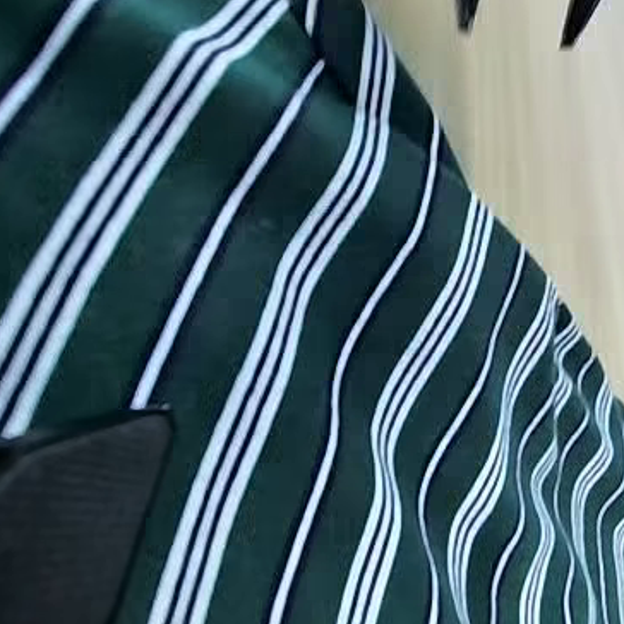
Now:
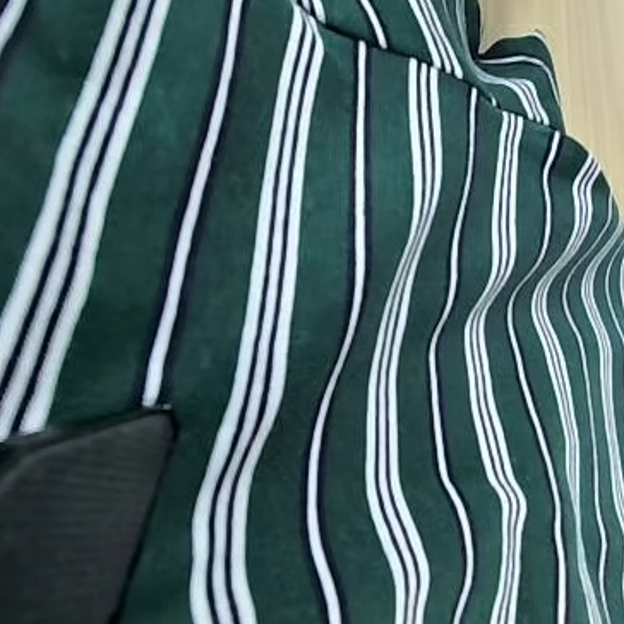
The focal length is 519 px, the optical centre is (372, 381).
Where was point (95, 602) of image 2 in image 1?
on the gripper
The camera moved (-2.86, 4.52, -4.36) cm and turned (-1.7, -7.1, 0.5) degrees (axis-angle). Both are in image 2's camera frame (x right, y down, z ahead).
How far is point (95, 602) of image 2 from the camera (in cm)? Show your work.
In image 1: it moves with the camera, so can't triangulate
Depth ≈ 6.7 cm
